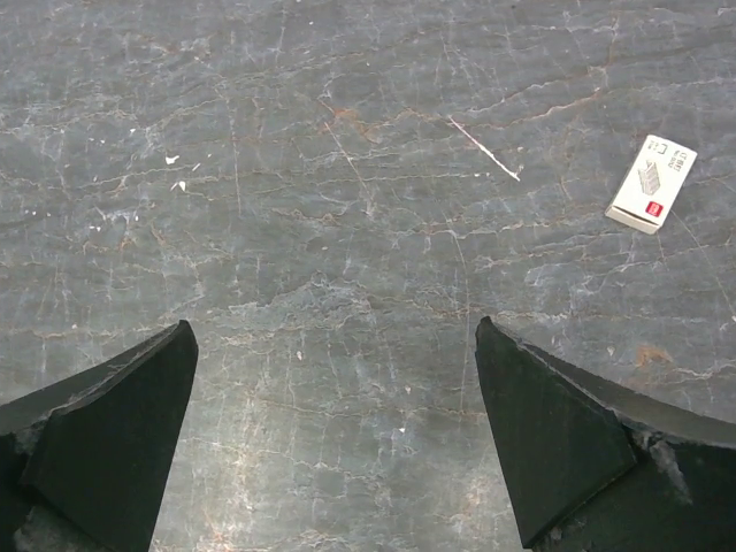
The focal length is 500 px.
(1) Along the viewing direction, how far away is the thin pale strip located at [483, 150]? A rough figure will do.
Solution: The camera is separated from the thin pale strip located at [483, 150] by 347 mm.
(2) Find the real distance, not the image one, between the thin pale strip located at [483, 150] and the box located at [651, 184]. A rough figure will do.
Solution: Straight-line distance, the thin pale strip located at [483, 150] to the box located at [651, 184]: 104 mm.
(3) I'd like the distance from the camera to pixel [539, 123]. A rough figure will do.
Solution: In camera coordinates, pixel [539, 123] has a depth of 348 mm.
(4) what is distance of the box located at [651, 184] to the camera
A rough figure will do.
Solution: From where the picture was taken, the box located at [651, 184] is about 312 mm away.
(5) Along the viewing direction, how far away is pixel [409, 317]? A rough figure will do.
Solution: Along the camera's viewing axis, pixel [409, 317] is 322 mm out.
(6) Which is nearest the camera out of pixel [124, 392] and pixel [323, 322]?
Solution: Of the two, pixel [124, 392] and pixel [323, 322], the one nearest the camera is pixel [124, 392].
